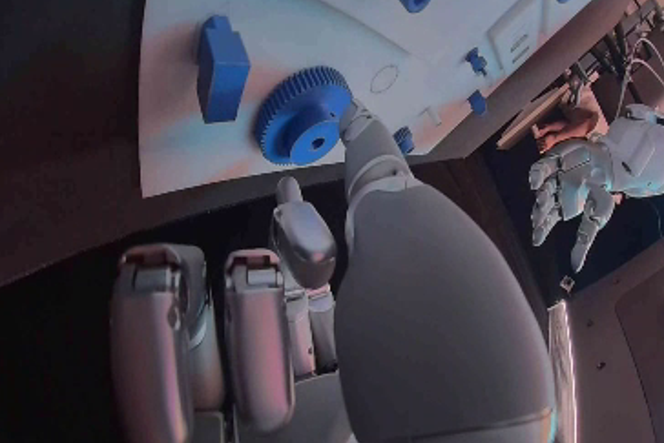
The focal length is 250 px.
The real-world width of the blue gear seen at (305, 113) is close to 0.058 m.
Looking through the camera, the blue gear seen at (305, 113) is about 0.125 m away.
